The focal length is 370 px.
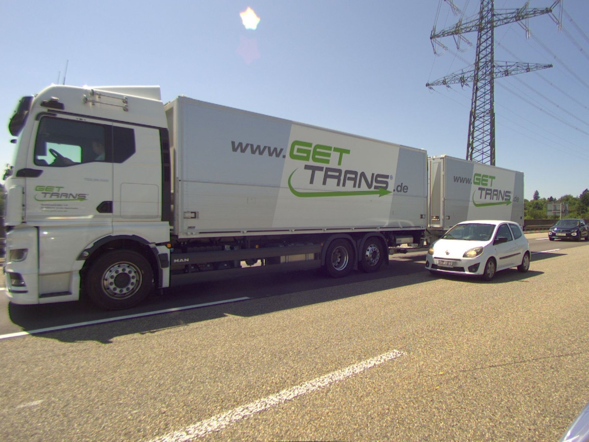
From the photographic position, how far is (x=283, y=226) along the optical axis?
8061 millimetres

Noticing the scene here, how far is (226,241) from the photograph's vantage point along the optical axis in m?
7.89

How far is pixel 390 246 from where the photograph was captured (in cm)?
1097

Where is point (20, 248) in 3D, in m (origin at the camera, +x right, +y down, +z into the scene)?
(-4.06, 0.39, 5.62)

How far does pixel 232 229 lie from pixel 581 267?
1084 centimetres

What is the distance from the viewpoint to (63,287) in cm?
585

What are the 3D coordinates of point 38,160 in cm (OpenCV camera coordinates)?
(-374, -85, 552)

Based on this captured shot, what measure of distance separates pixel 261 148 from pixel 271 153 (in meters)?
0.27

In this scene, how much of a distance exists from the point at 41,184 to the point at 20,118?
3.91 feet

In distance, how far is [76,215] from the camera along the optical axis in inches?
226

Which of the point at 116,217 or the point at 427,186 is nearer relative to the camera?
the point at 116,217

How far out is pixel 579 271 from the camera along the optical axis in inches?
397

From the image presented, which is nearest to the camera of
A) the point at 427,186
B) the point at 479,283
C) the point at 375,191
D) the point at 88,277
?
the point at 88,277

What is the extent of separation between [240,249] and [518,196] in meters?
14.0

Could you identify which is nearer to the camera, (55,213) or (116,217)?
(55,213)

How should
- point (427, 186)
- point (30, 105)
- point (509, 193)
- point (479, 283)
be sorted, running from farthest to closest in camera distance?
point (509, 193), point (427, 186), point (479, 283), point (30, 105)

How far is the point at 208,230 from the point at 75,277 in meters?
2.22

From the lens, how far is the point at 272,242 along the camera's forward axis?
27.8 feet

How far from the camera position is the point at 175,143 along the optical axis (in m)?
7.13

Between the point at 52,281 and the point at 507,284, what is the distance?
888 cm

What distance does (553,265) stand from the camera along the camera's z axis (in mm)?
11452

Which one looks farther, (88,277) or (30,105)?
(88,277)

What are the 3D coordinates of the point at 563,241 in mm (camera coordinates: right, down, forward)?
(17234, 1274, 22601)
